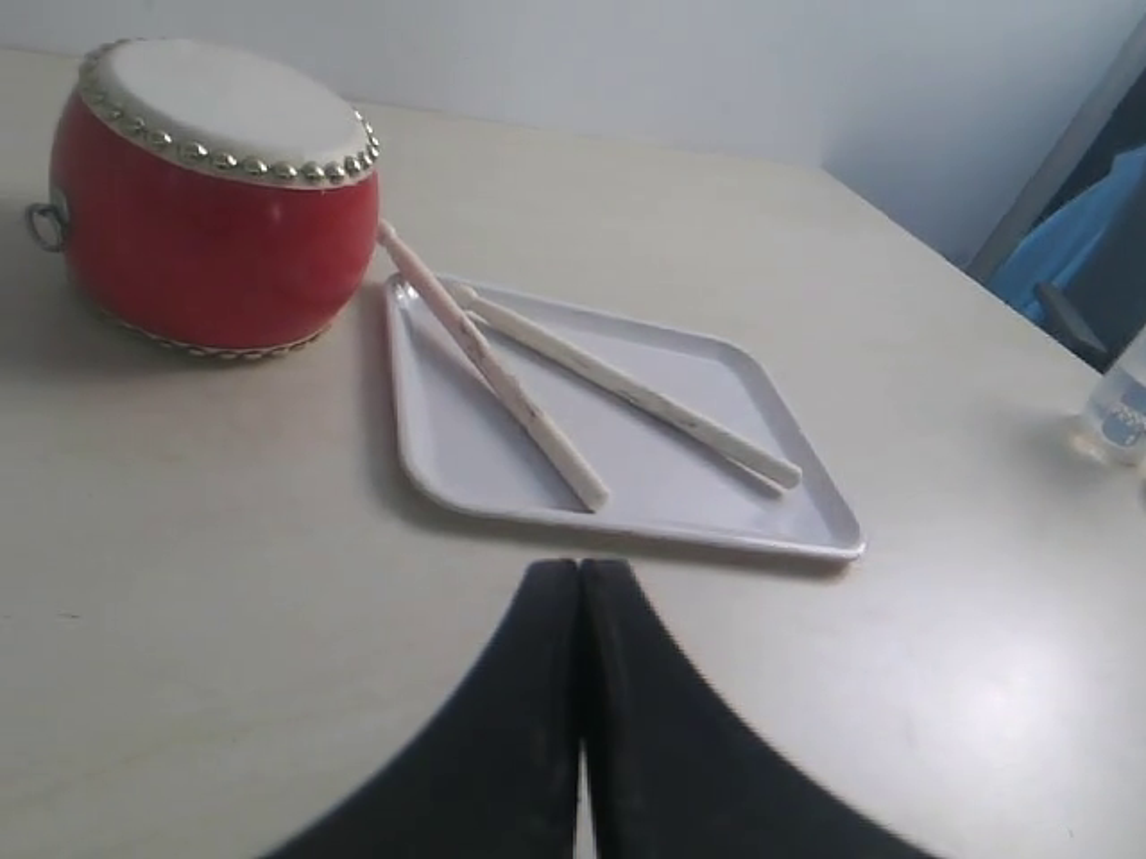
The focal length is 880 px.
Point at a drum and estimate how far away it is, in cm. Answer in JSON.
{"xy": [212, 210], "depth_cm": 35.5}
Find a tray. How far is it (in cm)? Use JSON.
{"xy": [462, 451], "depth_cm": 42.2}
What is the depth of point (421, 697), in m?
0.312
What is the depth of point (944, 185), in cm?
130.4
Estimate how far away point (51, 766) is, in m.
0.250
